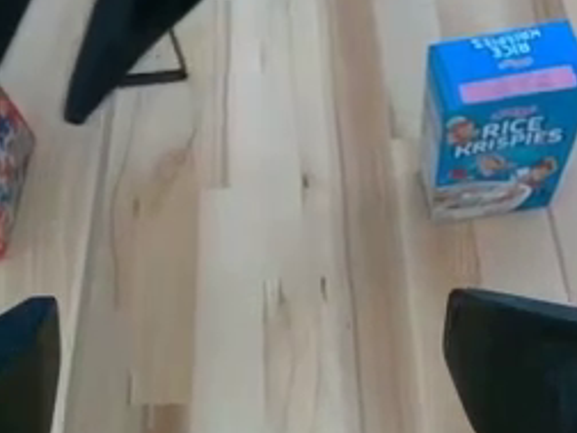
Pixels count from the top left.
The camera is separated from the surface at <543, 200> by 47.3 centimeters.
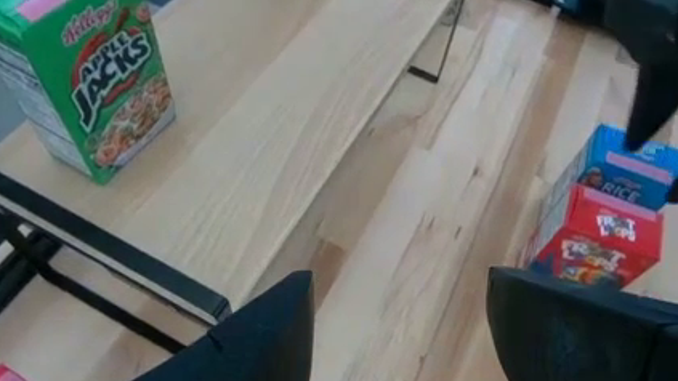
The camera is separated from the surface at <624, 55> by 69.3 centimeters.
